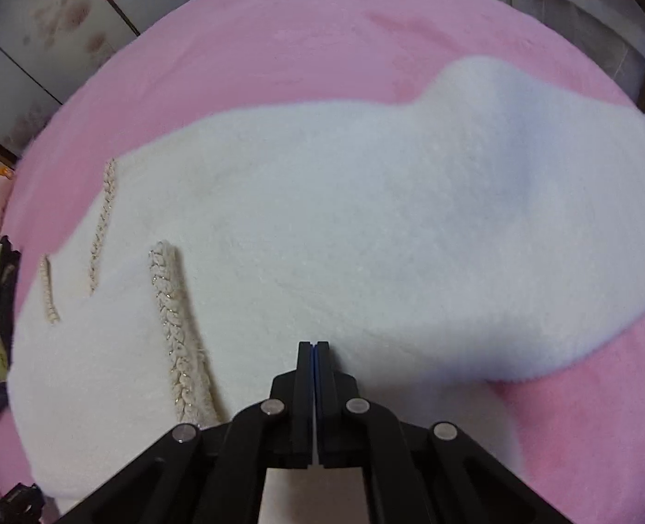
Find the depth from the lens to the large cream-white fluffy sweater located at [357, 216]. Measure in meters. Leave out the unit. 0.140
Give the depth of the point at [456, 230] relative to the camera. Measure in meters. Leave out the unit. 0.128
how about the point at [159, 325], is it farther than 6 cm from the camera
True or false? true
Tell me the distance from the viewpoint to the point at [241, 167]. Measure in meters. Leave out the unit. 0.172
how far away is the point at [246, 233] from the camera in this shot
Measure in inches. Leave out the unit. 6.0
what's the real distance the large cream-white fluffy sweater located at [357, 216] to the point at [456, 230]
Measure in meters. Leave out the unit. 0.050
